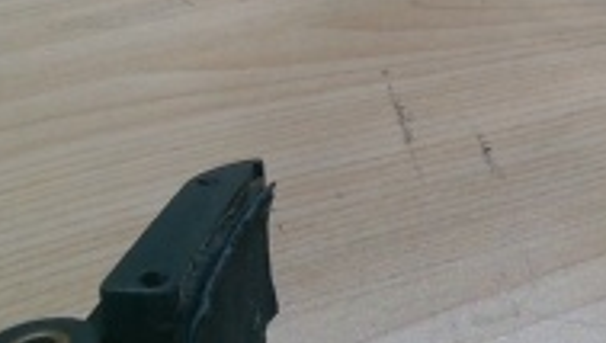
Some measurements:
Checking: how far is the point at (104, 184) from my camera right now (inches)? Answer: 8.3
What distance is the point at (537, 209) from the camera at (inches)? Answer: 7.4
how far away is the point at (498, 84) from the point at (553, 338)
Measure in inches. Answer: 3.2
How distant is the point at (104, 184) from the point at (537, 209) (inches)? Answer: 4.9
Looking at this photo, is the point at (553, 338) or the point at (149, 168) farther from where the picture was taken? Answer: point at (149, 168)
